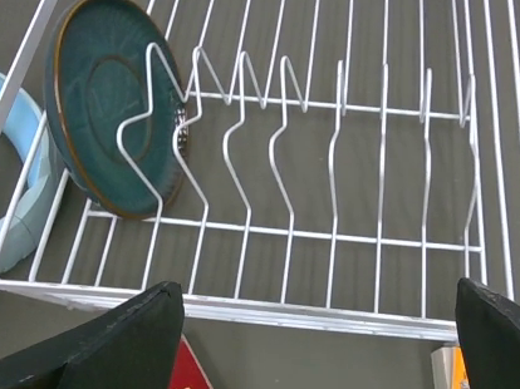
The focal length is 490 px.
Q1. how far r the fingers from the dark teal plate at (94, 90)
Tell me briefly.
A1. 219 mm away.

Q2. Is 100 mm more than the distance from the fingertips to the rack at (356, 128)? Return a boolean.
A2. false

